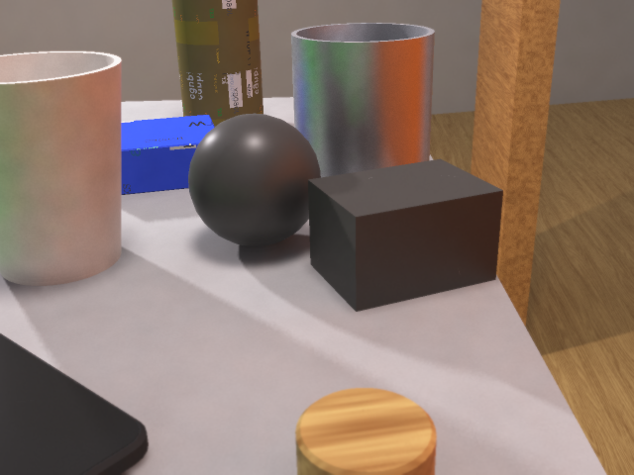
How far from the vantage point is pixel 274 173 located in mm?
330

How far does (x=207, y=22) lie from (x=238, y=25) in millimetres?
23

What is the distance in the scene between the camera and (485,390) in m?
0.250

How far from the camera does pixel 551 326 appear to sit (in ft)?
6.281

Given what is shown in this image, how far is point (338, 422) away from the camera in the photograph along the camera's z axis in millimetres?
199

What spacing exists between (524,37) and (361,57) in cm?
119.6

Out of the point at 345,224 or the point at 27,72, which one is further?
the point at 27,72

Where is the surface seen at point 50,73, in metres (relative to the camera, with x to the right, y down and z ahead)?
(-0.134, -0.082, 0.359)

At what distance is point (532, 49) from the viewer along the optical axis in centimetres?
146.8

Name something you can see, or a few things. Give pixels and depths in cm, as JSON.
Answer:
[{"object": "ball", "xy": [253, 179], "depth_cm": 32.8}, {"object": "cup", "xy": [59, 165], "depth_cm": 30.7}]

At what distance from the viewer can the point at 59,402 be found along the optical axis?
23.6 centimetres

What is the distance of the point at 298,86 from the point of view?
0.406m

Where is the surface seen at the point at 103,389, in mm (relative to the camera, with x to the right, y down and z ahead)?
(-77, 55, 256)

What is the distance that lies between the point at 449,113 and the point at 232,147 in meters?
3.907

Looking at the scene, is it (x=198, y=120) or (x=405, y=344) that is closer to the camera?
(x=405, y=344)

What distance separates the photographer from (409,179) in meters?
0.327

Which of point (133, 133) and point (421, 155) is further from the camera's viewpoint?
point (133, 133)

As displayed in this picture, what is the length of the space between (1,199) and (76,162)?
3.6 cm
